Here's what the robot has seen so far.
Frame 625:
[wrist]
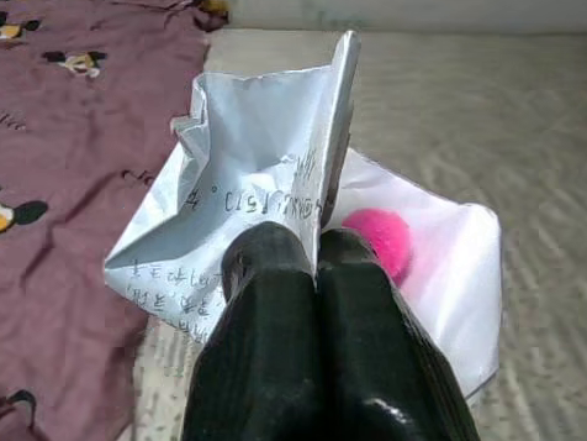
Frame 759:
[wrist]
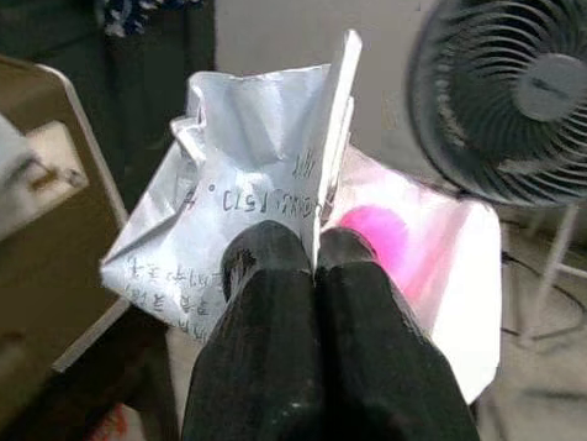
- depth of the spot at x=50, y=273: 35.6 centimeters
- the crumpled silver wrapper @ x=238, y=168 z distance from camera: 12.6 centimeters
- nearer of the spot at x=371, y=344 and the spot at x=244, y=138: the spot at x=371, y=344
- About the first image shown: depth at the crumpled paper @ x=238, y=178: 13.4 centimeters
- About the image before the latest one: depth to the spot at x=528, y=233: 71.3 centimeters
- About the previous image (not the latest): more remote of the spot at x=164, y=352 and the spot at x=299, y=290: the spot at x=164, y=352
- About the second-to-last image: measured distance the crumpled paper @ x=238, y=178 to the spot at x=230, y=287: 4.7 centimeters
